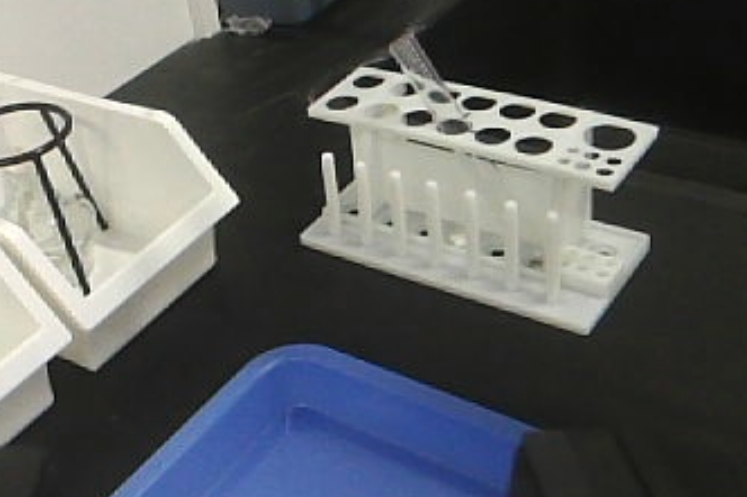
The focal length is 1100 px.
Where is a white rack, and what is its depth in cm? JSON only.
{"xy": [457, 203], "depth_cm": 70.9}
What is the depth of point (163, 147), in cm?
75.5
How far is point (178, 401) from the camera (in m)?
0.677
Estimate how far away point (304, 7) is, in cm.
106.5
